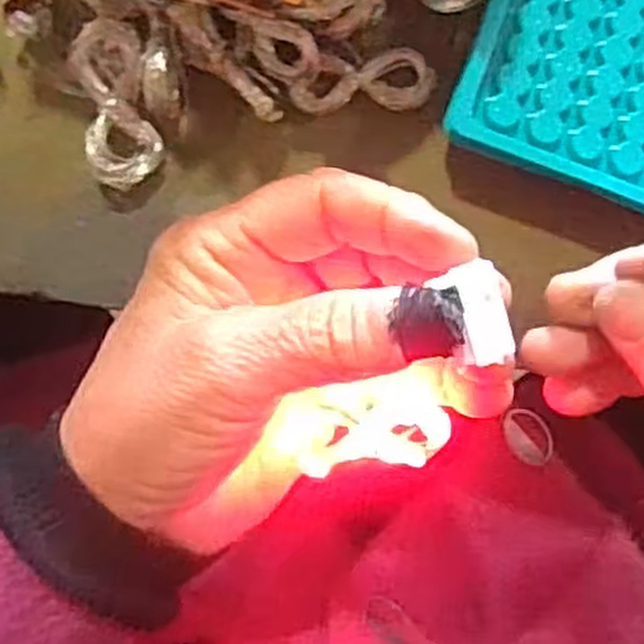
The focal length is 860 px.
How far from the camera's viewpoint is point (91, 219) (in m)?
0.305

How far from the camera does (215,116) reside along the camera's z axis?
0.306 metres

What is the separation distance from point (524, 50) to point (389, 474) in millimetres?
190

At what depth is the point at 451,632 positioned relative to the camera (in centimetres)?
36.2

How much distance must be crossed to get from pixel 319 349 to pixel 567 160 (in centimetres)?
12.7

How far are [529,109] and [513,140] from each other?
1.2cm

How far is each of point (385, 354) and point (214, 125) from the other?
12.7cm

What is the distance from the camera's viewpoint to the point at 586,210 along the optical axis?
306 millimetres

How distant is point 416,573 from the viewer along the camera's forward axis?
36.6 cm

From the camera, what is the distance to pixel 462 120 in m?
0.290

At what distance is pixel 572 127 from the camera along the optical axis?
0.950 feet

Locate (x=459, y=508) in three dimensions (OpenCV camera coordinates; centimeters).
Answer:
(6.2, 8.2, 37.9)

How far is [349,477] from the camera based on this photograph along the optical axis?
0.379 metres

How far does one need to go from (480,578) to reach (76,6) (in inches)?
10.76

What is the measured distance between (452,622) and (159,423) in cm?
19.5

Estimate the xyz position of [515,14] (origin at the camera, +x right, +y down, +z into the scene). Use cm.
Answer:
(6.8, -10.7, 29.0)

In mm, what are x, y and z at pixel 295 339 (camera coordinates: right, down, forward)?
(-6, 4, 221)

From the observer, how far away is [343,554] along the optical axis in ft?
1.194
